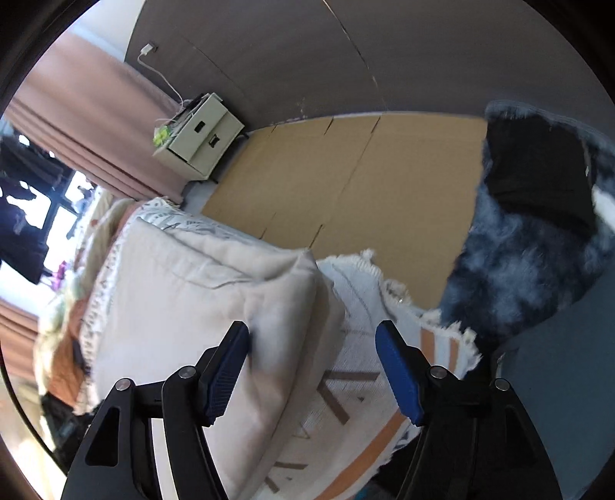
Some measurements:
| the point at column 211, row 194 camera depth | 131.2 centimetres |
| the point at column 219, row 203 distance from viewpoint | 120.1 centimetres |
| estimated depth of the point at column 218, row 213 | 115.9 centimetres |
